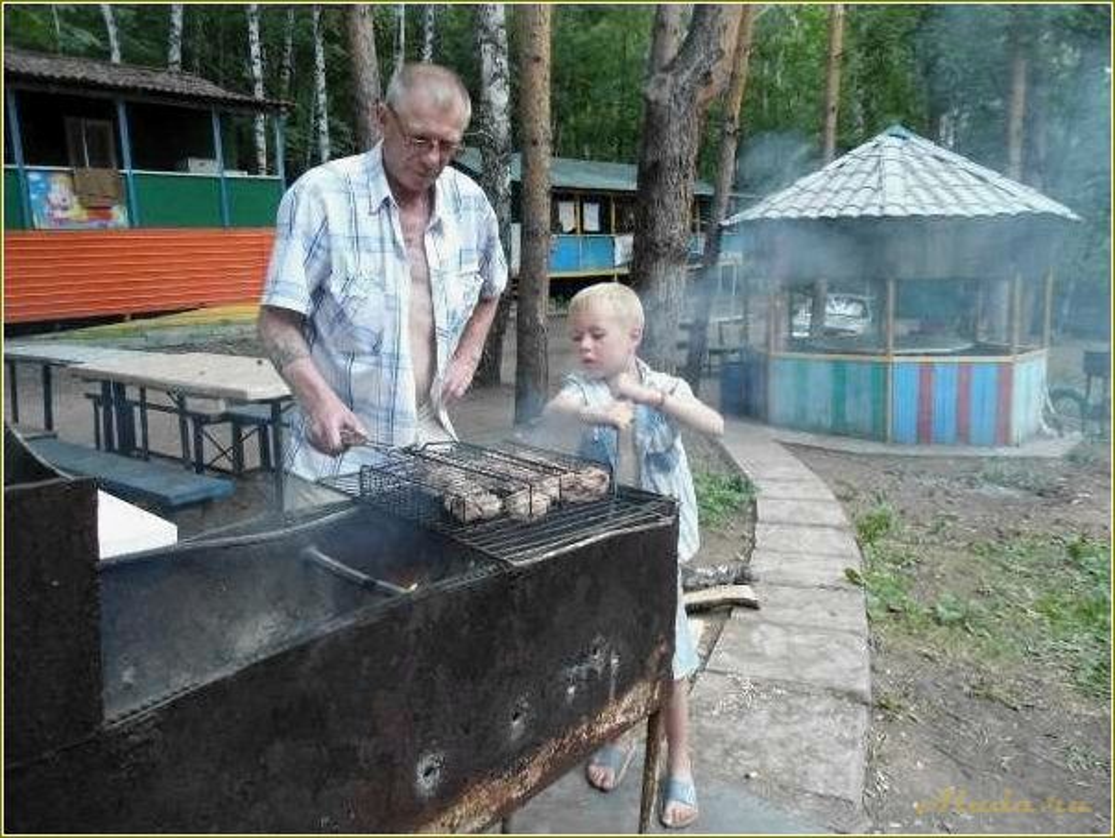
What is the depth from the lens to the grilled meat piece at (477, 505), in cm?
211.5
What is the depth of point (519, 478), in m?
2.379
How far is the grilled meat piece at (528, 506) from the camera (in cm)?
219.1
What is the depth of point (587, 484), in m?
2.355
